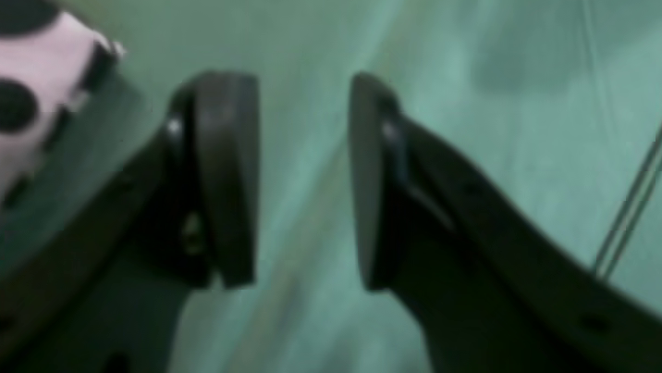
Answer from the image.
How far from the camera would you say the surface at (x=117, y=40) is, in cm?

17.6 centimetres from the camera.

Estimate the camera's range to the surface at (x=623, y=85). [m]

The surface at (x=623, y=85) sits about 0.223 metres away.

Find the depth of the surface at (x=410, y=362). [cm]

Estimated at 19.9 centimetres.

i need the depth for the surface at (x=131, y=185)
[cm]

It's 8.2 centimetres away.

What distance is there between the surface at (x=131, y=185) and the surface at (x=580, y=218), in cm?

They're about 19.1 centimetres apart.

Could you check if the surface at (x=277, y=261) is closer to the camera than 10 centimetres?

no

